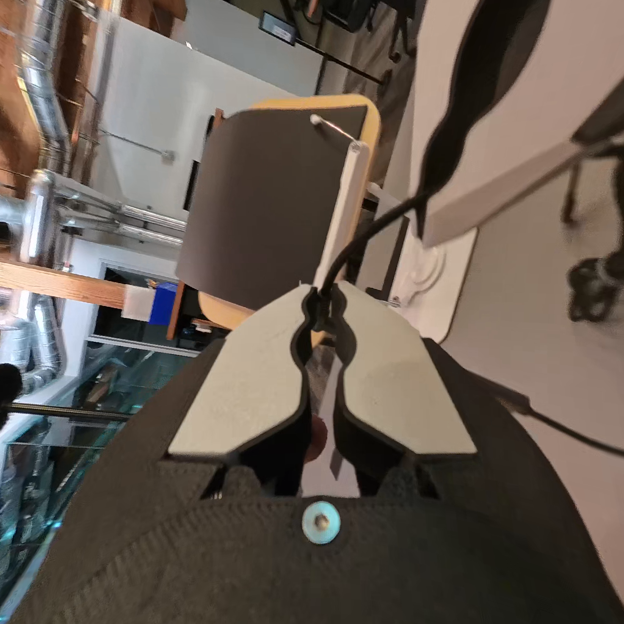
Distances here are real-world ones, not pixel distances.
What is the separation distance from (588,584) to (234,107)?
204.20 inches

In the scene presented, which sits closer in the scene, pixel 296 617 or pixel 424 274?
pixel 296 617

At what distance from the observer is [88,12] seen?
2810 mm

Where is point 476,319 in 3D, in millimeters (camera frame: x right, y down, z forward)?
(196, 8, 354)

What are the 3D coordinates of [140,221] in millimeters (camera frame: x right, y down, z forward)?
(-2308, -1230, 4221)

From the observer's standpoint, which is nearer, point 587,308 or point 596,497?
point 596,497

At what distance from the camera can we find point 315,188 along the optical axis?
1.297 ft

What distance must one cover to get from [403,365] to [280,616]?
2.28 inches

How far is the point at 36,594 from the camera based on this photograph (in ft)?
0.15

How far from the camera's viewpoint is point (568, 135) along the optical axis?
0.06m

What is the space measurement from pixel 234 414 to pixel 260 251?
387 mm

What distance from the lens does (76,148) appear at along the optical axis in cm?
363.4

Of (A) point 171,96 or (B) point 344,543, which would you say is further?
(A) point 171,96

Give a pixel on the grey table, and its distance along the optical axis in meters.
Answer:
(550,341), 0.268 meters

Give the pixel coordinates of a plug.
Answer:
(519, 405)

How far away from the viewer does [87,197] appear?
3.16 meters

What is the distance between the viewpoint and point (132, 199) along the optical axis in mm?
4166

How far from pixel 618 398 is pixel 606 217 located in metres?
0.15

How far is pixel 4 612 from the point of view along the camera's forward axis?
4030mm

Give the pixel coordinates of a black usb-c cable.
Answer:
(357, 238)
